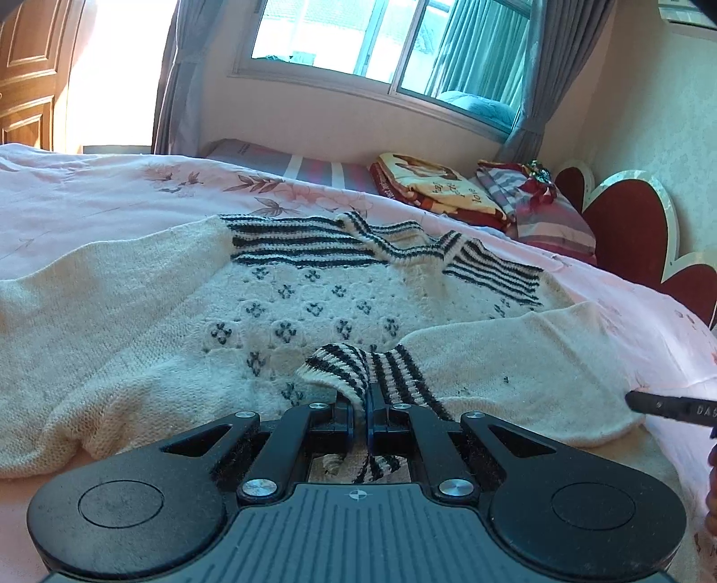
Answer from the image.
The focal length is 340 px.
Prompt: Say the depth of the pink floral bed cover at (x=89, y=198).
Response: 9.9 inches

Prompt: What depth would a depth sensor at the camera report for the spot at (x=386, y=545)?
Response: 1.8 inches

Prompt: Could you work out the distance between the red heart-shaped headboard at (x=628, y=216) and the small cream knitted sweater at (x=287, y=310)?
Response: 68.6 inches

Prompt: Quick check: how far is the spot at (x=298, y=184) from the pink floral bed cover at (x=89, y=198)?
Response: 9.1 inches

